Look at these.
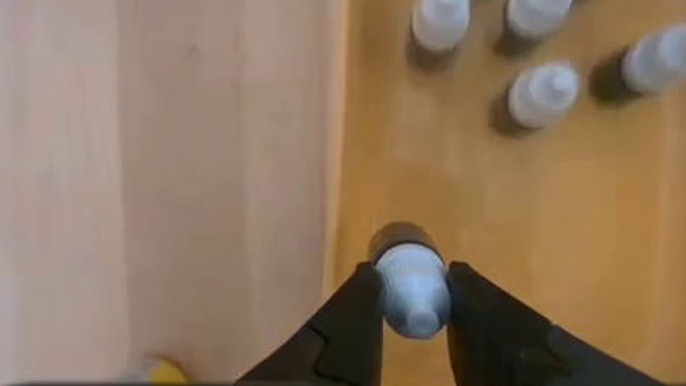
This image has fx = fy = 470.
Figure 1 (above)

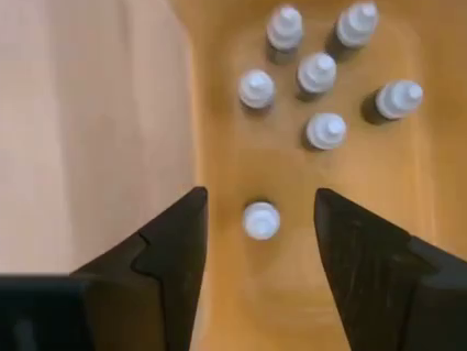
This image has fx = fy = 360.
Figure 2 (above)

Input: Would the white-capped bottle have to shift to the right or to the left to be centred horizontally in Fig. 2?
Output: Left.
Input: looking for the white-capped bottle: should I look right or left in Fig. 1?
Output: Right.
